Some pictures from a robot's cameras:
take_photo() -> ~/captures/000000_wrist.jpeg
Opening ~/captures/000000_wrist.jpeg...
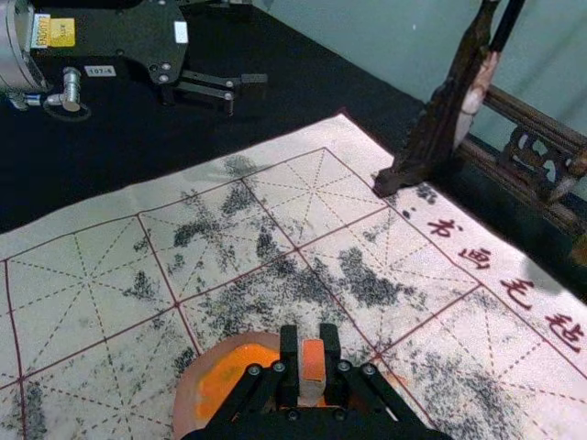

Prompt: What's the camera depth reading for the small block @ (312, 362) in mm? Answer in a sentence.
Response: That's 146 millimetres.

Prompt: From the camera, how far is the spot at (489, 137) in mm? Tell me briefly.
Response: Close to 382 millimetres.

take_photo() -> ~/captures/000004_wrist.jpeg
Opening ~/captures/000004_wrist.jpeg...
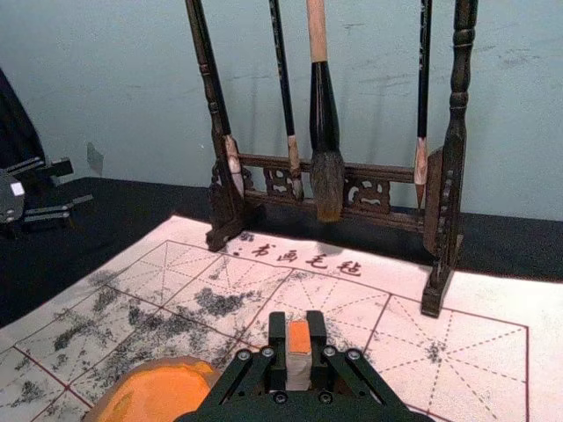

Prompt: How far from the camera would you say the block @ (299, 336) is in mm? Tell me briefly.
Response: Approximately 143 millimetres.

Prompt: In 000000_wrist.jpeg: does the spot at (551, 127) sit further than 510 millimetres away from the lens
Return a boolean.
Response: False

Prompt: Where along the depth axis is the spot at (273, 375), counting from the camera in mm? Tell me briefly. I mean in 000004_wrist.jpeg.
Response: Roughly 133 millimetres.

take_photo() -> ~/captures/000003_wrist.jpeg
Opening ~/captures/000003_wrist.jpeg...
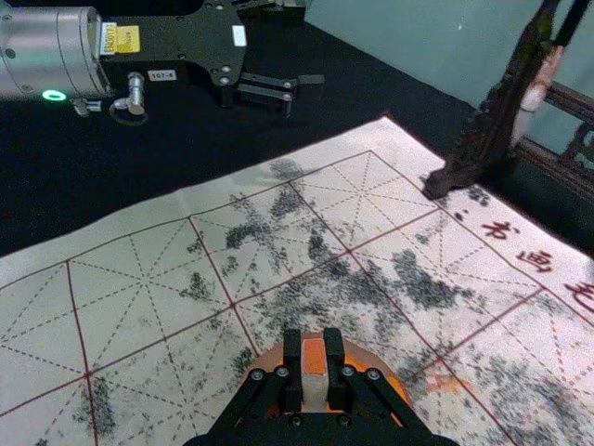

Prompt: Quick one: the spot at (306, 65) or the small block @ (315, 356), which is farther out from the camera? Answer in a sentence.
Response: The spot at (306, 65) lies farther out.

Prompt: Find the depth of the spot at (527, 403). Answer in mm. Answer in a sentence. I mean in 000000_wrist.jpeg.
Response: It's 210 millimetres away.

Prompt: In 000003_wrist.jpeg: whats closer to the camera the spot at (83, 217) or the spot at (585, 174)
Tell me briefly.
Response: Going with the spot at (585, 174).

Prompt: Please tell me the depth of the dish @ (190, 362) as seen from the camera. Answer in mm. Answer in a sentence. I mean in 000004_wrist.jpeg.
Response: I'd say 258 millimetres.

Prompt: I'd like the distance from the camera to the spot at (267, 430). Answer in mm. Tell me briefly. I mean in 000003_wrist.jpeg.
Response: Depth: 96 millimetres.

